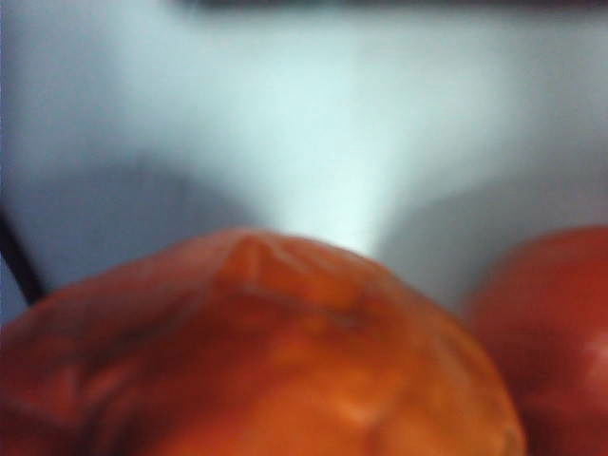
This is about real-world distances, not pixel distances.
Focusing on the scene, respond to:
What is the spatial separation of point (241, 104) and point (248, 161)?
1.6 centimetres

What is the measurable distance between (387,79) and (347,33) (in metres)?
0.017

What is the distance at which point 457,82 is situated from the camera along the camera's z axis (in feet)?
0.431

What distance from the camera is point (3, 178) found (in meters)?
0.114

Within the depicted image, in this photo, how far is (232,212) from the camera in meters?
0.126

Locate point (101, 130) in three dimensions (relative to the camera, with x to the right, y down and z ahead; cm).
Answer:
(-5.7, -2.7, 11.7)

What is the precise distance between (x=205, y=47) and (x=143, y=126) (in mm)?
27

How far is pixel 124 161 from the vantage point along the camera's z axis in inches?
4.69

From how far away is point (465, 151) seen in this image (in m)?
0.136

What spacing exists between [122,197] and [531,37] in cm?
13.0

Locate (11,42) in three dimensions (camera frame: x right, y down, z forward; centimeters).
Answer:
(-7.7, -4.8, 11.0)

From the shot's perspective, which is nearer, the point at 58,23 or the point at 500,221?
the point at 58,23

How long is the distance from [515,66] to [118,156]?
0.120 meters

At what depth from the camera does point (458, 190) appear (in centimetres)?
13.7

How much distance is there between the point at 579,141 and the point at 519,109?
0.024 m

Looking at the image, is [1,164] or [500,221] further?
[500,221]

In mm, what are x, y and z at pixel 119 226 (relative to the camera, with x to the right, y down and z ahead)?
(-54, -1, 121)

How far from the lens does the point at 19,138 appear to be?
0.374 ft

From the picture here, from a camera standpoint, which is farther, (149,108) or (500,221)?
(500,221)

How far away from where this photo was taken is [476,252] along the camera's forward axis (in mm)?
141

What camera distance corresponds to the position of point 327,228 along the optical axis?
5.18 inches
